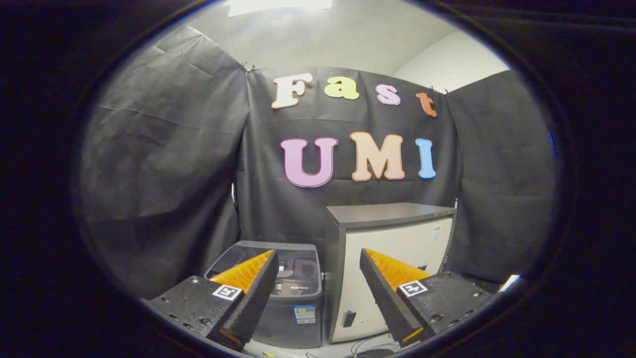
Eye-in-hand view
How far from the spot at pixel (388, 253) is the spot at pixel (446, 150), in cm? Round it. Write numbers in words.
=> One hundred two centimetres.
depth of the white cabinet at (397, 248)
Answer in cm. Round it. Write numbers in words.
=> Thirty-four centimetres.
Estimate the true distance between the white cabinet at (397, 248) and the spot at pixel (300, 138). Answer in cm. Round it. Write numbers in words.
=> Seventy-five centimetres.
